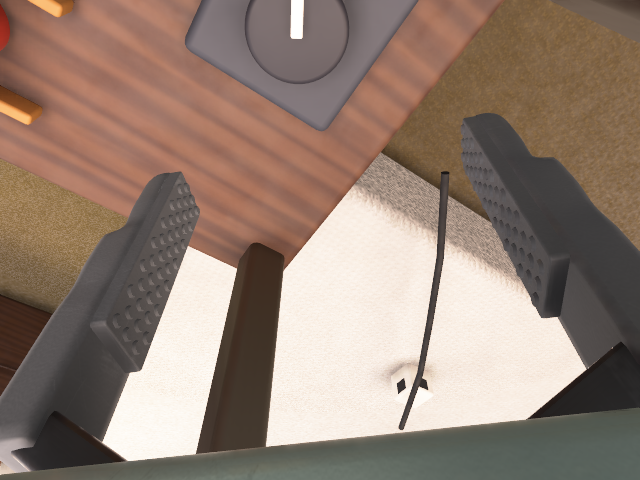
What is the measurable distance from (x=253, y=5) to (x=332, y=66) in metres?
0.06

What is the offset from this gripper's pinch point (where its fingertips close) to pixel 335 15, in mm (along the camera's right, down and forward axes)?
(9, -124, 159)

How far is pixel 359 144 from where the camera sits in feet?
1.29

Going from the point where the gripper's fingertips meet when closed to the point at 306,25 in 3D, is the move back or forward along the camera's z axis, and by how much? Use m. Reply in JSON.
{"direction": "forward", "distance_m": 0.162}

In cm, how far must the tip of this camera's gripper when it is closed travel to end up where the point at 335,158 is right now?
27.3

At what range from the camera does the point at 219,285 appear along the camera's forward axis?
112.7cm

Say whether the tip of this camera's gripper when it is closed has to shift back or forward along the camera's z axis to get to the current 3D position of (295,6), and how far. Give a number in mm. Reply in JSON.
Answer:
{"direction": "forward", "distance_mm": 152}

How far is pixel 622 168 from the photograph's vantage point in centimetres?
130.5

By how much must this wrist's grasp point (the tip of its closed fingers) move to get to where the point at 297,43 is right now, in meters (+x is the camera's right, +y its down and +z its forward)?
(-0.016, -0.111, 0.169)

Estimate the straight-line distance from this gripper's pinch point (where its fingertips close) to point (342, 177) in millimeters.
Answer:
283

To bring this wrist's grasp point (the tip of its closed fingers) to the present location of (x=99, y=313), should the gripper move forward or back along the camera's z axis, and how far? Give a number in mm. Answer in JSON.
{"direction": "back", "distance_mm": 45}

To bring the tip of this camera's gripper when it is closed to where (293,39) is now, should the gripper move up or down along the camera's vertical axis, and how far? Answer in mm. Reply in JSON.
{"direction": "up", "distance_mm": 113}

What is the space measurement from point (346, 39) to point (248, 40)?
0.07m

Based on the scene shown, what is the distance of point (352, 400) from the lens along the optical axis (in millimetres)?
1431

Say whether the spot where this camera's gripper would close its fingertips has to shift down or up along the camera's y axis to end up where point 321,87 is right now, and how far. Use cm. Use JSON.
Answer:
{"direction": "up", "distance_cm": 9.8}

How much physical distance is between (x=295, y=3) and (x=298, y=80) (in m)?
0.05

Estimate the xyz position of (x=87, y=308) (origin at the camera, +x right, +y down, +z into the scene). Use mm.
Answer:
(-46, 13, 89)

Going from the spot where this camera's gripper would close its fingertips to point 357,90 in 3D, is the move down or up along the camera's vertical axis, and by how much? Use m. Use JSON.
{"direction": "up", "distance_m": 0.100}

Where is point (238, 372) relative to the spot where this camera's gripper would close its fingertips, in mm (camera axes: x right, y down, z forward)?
(-61, 120, 203)

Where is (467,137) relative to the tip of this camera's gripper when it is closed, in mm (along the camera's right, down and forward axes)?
(39, -6, -13)
